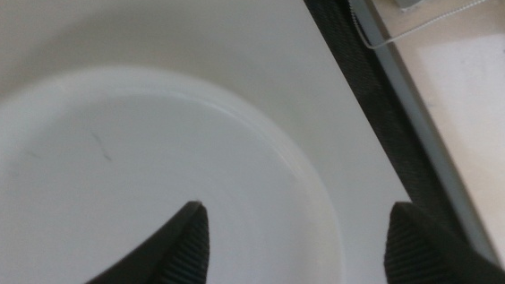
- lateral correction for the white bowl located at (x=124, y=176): Left.
